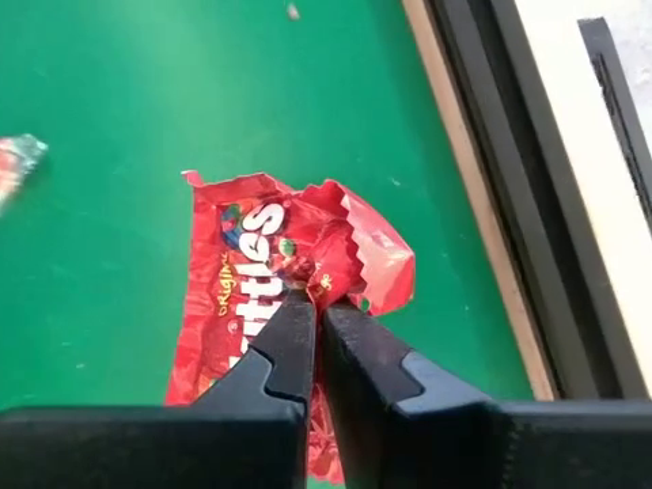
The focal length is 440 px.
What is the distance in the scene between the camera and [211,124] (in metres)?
0.165

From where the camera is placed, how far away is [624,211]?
5.69 inches

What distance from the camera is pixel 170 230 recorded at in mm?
167

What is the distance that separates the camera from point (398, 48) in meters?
0.159

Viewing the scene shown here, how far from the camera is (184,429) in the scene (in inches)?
1.34

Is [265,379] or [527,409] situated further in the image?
[265,379]

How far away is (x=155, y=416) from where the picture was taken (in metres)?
0.035

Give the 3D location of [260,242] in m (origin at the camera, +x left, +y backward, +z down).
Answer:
(0.017, -0.110, -0.001)

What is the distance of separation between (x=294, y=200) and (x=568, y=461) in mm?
81

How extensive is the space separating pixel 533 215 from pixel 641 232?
35 mm

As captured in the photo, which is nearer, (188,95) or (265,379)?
(265,379)

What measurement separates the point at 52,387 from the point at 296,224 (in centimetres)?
13.9

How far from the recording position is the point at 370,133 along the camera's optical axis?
16.0 centimetres

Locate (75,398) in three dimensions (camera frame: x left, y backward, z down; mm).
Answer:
(102, -171, 63)

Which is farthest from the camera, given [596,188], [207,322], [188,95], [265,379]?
[188,95]

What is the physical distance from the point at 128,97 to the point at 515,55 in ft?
0.457

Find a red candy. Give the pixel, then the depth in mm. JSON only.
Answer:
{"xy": [285, 272], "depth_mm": 107}

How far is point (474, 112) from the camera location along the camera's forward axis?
15.3 cm
